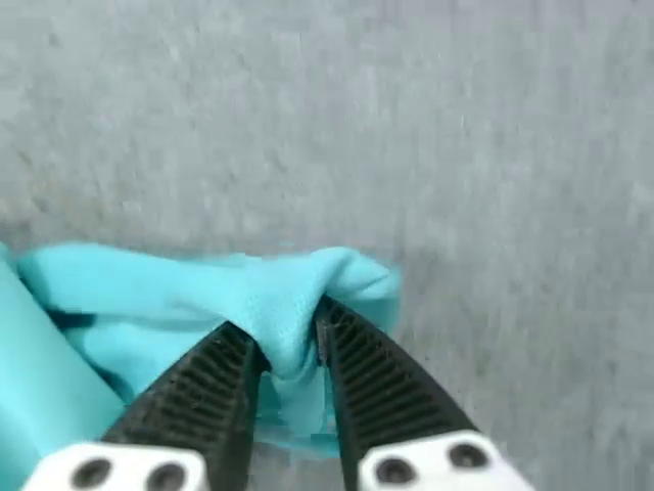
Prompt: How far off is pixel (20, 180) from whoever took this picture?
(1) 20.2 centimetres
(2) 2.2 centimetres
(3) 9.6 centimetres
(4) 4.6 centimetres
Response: 1

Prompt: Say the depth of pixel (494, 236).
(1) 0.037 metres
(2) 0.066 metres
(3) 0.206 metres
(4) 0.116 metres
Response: 3

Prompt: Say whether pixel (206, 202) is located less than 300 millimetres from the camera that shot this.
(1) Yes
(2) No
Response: 1

